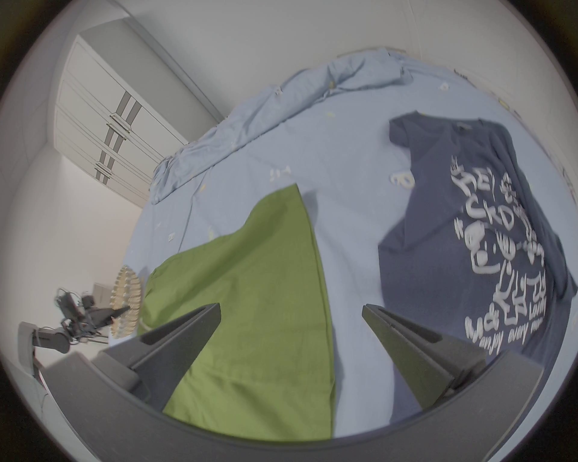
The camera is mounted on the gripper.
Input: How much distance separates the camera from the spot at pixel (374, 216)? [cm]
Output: 18.3
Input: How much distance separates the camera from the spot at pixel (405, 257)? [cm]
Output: 14.5
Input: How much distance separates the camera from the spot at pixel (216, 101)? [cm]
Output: 108.8
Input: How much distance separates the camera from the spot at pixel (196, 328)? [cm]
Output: 6.4
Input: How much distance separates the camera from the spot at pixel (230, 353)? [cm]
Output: 16.0
